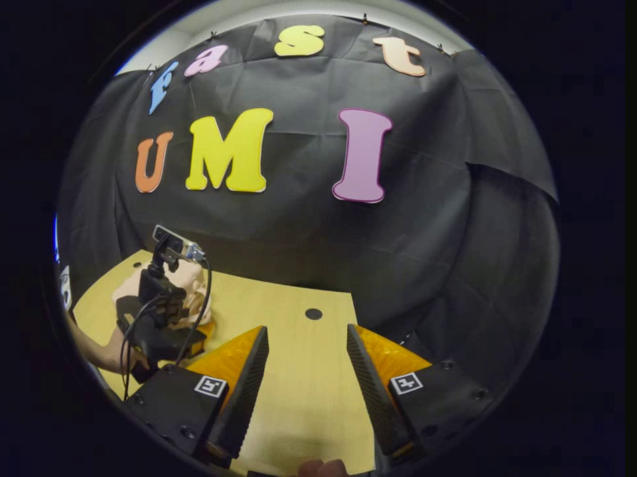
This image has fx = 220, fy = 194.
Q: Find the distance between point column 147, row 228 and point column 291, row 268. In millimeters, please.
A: ~668 millimeters
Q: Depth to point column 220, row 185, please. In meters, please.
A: ~0.667 meters
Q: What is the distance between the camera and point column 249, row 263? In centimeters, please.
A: ~76.5 centimeters
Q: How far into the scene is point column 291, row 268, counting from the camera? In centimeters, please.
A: ~76.1 centimeters
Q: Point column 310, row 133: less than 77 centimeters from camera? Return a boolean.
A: True
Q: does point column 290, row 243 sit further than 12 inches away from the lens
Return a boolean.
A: True
